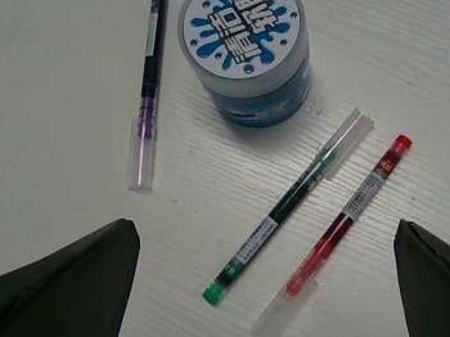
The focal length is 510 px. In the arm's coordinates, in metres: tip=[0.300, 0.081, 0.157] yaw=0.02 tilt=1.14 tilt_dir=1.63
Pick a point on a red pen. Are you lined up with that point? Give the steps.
Red pen: at (341, 234)
Where the gripper would land if it went straight down: (294, 269)
Offset right in the image ≈ 0.027 m
Offset up in the image ≈ 0.019 m
Image right, in the arm's axes = (cos(yaw), sin(yaw)) = (cos(0.02), sin(0.02)) = (1.000, 0.020)
Image up, in the arm's axes = (-sin(yaw), cos(yaw)) = (-0.020, 1.000)
Move = offset right · image right + offset up · image up = 0.027 · (1.000, 0.020) + 0.019 · (-0.020, 1.000) = (0.027, 0.020) m
New position = tip + move = (0.300, 0.081) + (0.027, 0.020) = (0.327, 0.101) m
Distance to move = √(0.027² + 0.020²) = 0.034 m
Lined up (within 0.02 m)? 0.034 ≥ 0.02, so no
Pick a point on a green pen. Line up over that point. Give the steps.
Green pen: at (287, 206)
Where the gripper would land if it went straight down: (294, 269)
Offset right in the image ≈ -0.004 m
Offset up in the image ≈ 0.035 m
Image right, in the arm's axes = (cos(yaw), sin(yaw)) = (cos(0.02), sin(0.02)) = (1.000, 0.020)
Image up, in the arm's axes = (-sin(yaw), cos(yaw)) = (-0.020, 1.000)
Move = offset right · image right + offset up · image up = -0.004 · (1.000, 0.020) + 0.035 · (-0.020, 1.000) = (-0.005, 0.035) m
New position = tip + move = (0.300, 0.081) + (-0.005, 0.035) = (0.295, 0.116) m
Distance to move = √((-0.005)² + 0.035²) = 0.035 m
Already lined up (within 0.02 m)? 0.035 ≥ 0.02, so no
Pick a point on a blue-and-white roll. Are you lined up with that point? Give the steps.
Blue-and-white roll: at (246, 45)
Where the gripper would land if it went straight down: (294, 269)
Offset right in the image ≈ -0.020 m
Offset up in the image ≈ 0.101 m
Image right, in the arm's axes = (cos(yaw), sin(yaw)) = (cos(0.02), sin(0.02)) = (1.000, 0.020)
Image up, in the arm's axes = (-sin(yaw), cos(yaw)) = (-0.020, 1.000)
Move = offset right · image right + offset up · image up = -0.020 · (1.000, 0.020) + 0.101 · (-0.020, 1.000) = (-0.022, 0.101) m
New position = tip + move = (0.300, 0.081) + (-0.022, 0.101) = (0.278, 0.182) m
Distance to move = √((-0.022)² + 0.101²) = 0.103 m
Lined up (within 0.02 m)? 0.103 ≥ 0.02, so no
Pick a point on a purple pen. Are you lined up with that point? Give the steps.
Purple pen: at (147, 80)
Where the gripper would land if it went straight down: (294, 269)
Offset right in the image ≈ -0.092 m
Offset up in the image ≈ 0.115 m
Image right, in the arm's axes = (cos(yaw), sin(yaw)) = (cos(0.02), sin(0.02)) = (1.000, 0.020)
Image up, in the arm's axes = (-sin(yaw), cos(yaw)) = (-0.020, 1.000)
Move = offset right · image right + offset up · image up = -0.092 · (1.000, 0.020) + 0.115 · (-0.020, 1.000) = (-0.094, 0.113) m
New position = tip + move = (0.300, 0.081) + (-0.094, 0.113) = (0.206, 0.194) m
Distance to move = √((-0.094)² + 0.113²) = 0.147 m
Lined up (within 0.02 m)? 0.147 ≥ 0.02, so no
